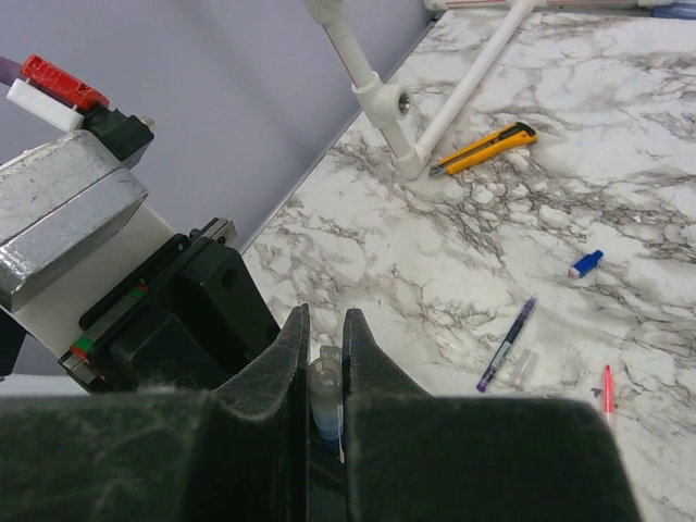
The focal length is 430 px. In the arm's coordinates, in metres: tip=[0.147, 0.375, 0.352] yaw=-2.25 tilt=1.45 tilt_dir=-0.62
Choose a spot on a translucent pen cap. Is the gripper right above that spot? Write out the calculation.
Translucent pen cap: pixel (324, 383)
Where the gripper would land: (495, 457)
Error right in the image ~ 0.002 m
Error up in the image ~ -0.026 m, ignoring height (the point only appears above the landing spot because of the viewpoint)
Image right, in the arm's axes = (cos(yaw), sin(yaw)) = (cos(-2.25), sin(-2.25)) = (-0.628, -0.778)
Image up, in the arm's axes = (-sin(yaw), cos(yaw)) = (0.778, -0.628)
Move = error right * image right + error up * image up = 0.002 * (-0.628, -0.778) + (-0.026) * (0.778, -0.628) = (-0.021, 0.015) m
Goal = tip + move = (0.147, 0.375) + (-0.021, 0.015) = (0.126, 0.390) m
Length of the move = sqrt((-0.021)**2 + 0.015**2) = 0.026 m
Lined up (within 0.02 m)? 0.026 >= 0.02, so no
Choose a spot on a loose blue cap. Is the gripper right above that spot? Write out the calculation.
Loose blue cap: pixel (587, 264)
Where the gripper would land: (495, 457)
Error right in the image ~ 0.129 m
Error up in the image ~ 0.176 m
Image right, in the arm's axes = (cos(yaw), sin(yaw)) = (cos(-2.25), sin(-2.25)) = (-0.628, -0.778)
Image up, in the arm's axes = (-sin(yaw), cos(yaw)) = (0.778, -0.628)
Move = error right * image right + error up * image up = 0.129 * (-0.628, -0.778) + 0.176 * (0.778, -0.628) = (0.056, -0.211) m
Goal = tip + move = (0.147, 0.375) + (0.056, -0.211) = (0.203, 0.164) m
Length of the move = sqrt(0.056**2 + (-0.211)**2) = 0.218 m
Lined up (within 0.02 m)? 0.218 >= 0.02, so no
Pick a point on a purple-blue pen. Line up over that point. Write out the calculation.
Purple-blue pen: pixel (508, 344)
Where the gripper would land: (495, 457)
Error right in the image ~ 0.033 m
Error up in the image ~ 0.107 m
Image right, in the arm's axes = (cos(yaw), sin(yaw)) = (cos(-2.25), sin(-2.25)) = (-0.628, -0.778)
Image up, in the arm's axes = (-sin(yaw), cos(yaw)) = (0.778, -0.628)
Move = error right * image right + error up * image up = 0.033 * (-0.628, -0.778) + 0.107 * (0.778, -0.628) = (0.063, -0.093) m
Goal = tip + move = (0.147, 0.375) + (0.063, -0.093) = (0.210, 0.282) m
Length of the move = sqrt(0.063**2 + (-0.093)**2) = 0.112 m
Already lined up (within 0.02 m)? 0.112 >= 0.02, so no
